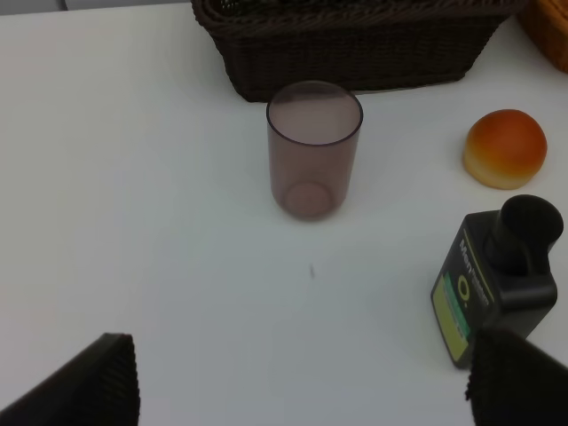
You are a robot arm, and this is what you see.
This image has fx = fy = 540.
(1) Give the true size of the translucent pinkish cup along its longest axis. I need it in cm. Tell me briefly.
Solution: Judging from the image, the translucent pinkish cup is about 11 cm long.
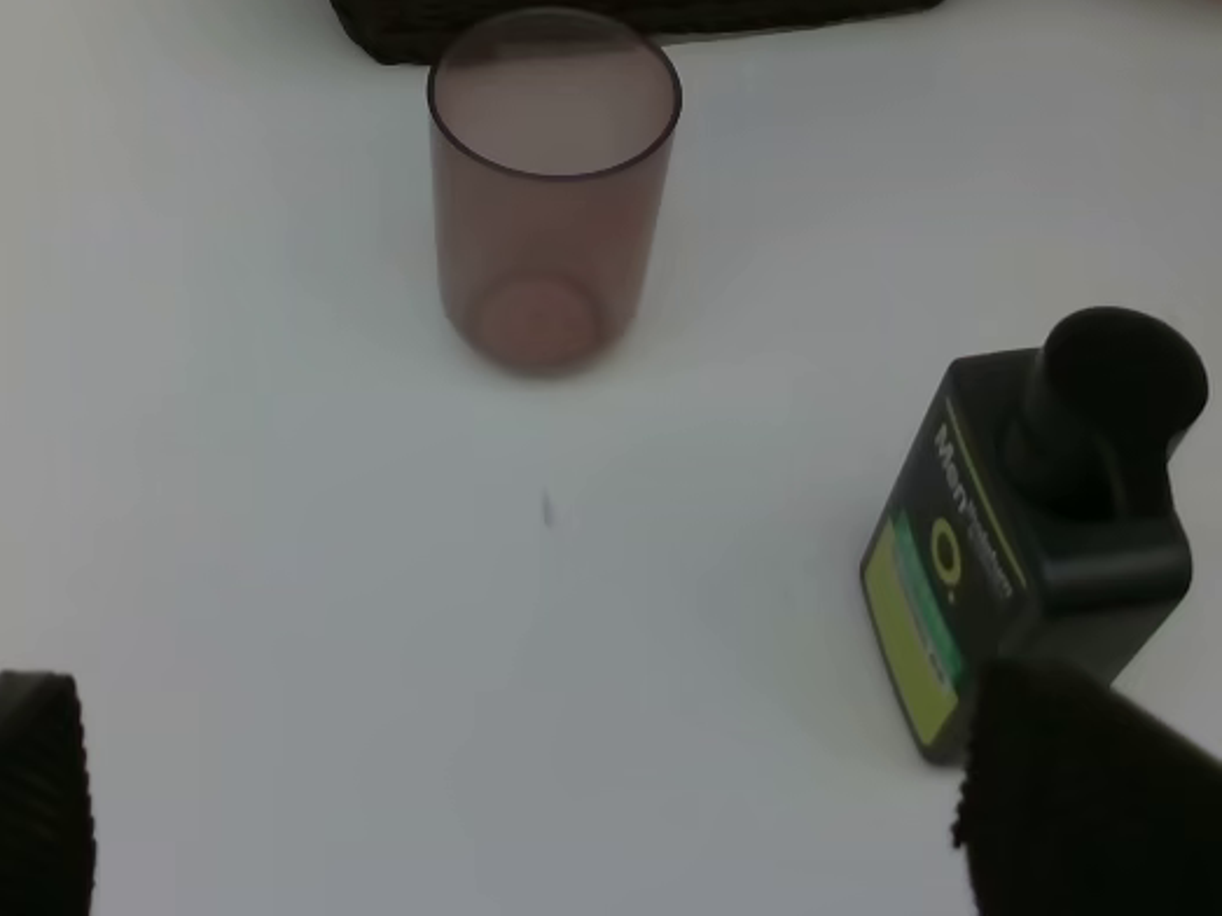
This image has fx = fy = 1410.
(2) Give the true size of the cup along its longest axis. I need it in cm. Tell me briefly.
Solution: Judging from the image, the cup is about 11 cm long.
